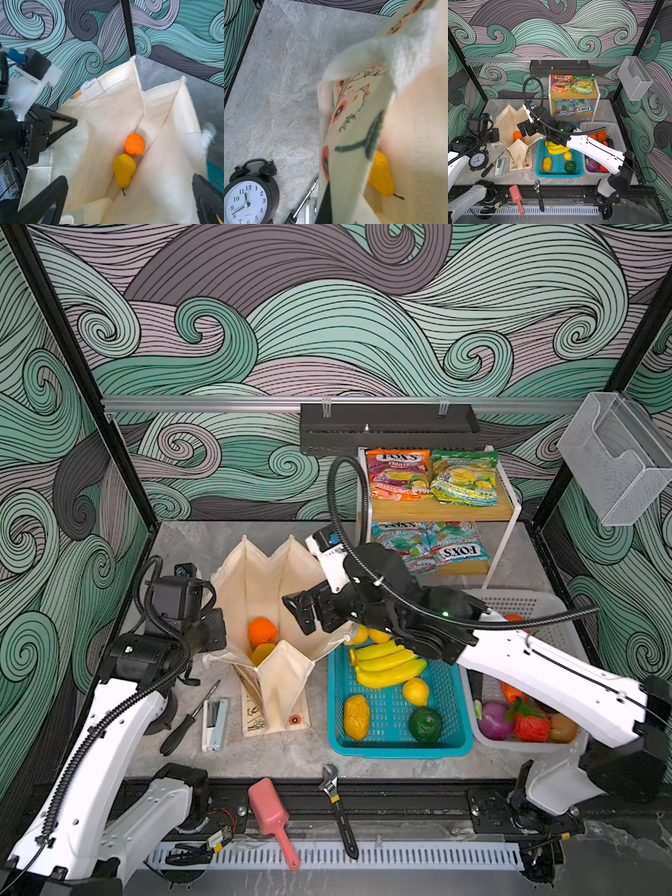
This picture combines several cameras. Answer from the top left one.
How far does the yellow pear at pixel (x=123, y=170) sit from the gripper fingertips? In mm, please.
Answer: 271
